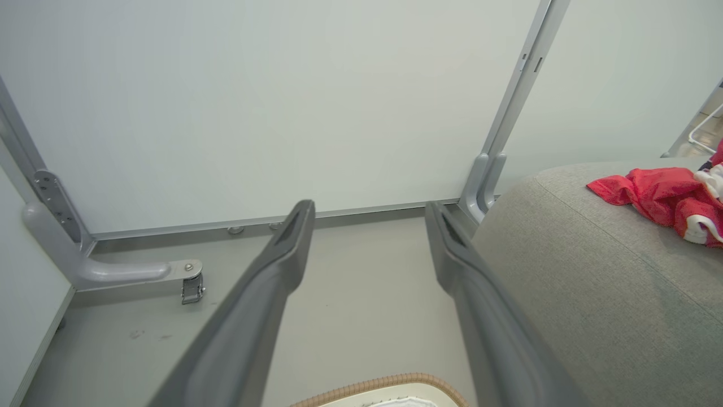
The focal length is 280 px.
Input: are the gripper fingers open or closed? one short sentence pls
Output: The gripper fingers are open.
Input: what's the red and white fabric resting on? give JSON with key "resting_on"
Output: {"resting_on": "grey upholstered seat or cushion"}
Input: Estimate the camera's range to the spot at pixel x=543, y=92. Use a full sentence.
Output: From the viewpoint of this photo, the spot at pixel x=543, y=92 is 71.2 centimeters away.
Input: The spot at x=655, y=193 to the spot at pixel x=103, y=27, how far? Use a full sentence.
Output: The vector from the spot at x=655, y=193 to the spot at pixel x=103, y=27 has a length of 82.3 centimeters.
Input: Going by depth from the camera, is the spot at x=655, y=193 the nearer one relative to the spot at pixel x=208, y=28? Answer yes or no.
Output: yes
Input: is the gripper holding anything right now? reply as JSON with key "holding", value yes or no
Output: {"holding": "no"}
